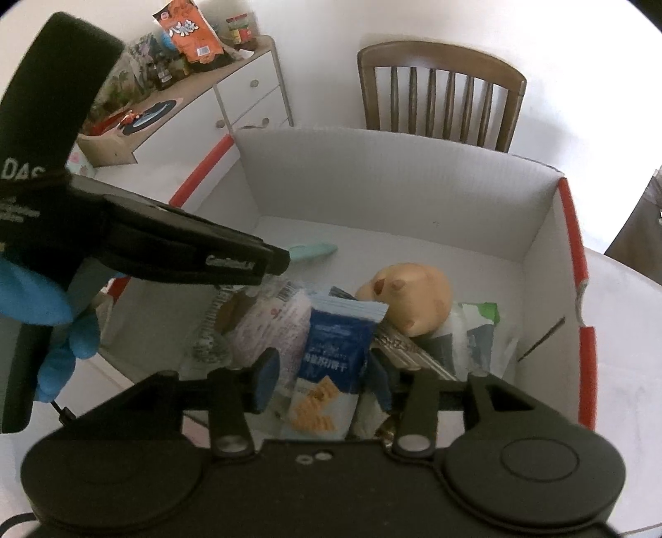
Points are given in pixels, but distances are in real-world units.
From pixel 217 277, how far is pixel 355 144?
159mm

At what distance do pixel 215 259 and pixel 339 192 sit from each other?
0.579ft

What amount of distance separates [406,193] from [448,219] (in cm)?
4.3

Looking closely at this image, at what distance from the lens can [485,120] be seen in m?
0.687

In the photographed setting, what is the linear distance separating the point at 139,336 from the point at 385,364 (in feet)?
0.580

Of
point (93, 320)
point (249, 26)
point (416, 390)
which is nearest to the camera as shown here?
point (416, 390)

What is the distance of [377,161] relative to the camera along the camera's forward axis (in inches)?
8.84

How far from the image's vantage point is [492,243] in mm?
246

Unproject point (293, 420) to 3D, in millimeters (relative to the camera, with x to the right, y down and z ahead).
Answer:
(-19, 84, 174)

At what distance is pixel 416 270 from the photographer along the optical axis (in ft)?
0.579

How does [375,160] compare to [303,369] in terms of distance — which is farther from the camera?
[375,160]

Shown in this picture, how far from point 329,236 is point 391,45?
680mm

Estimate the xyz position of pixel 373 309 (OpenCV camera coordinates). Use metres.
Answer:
(0.028, 0.016, 0.178)

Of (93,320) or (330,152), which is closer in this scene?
(93,320)

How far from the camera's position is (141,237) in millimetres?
91

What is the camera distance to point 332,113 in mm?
937

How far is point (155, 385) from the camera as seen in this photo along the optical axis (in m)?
0.076

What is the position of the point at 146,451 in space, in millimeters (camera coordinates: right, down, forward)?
(-36, 34, 48)

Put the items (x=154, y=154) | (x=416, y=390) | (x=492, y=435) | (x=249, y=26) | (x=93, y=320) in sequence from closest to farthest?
(x=492, y=435)
(x=416, y=390)
(x=93, y=320)
(x=154, y=154)
(x=249, y=26)

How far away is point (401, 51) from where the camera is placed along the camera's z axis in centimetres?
62.3

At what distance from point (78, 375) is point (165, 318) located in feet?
0.584

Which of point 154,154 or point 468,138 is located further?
point 468,138

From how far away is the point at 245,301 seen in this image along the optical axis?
22.3cm
